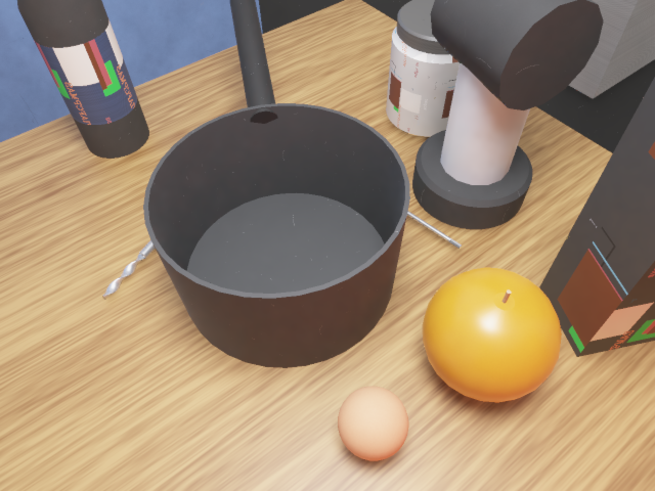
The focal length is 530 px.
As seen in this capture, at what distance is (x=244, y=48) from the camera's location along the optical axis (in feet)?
1.372

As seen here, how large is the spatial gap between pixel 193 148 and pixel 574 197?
32.0 centimetres

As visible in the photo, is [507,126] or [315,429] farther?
[507,126]

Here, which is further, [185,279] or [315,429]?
[315,429]

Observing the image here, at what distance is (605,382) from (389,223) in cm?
18.2

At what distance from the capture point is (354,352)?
1.212 ft

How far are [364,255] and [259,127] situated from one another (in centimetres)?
12.8

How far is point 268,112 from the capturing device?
1.275ft

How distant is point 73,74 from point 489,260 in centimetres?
36.6

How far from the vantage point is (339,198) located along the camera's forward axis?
1.471 ft

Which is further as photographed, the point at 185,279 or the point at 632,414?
the point at 632,414

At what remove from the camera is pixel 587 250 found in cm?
32.9

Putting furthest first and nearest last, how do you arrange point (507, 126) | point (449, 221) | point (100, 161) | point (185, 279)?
point (100, 161) → point (449, 221) → point (507, 126) → point (185, 279)

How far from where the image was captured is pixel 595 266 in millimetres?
325

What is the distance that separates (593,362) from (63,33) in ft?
1.485

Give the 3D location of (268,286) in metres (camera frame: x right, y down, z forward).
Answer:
(-0.045, 0.032, 0.400)

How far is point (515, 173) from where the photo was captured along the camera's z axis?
42.5 cm

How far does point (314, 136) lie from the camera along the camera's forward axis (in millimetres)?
407

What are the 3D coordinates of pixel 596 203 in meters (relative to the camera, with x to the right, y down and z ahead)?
(0.160, -0.025, 0.313)

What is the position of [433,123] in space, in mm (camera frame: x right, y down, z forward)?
(98, -113, 485)

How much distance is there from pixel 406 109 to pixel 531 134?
0.416ft

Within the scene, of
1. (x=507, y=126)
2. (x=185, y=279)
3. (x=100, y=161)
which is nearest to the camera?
(x=185, y=279)

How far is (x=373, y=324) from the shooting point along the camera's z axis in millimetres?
374
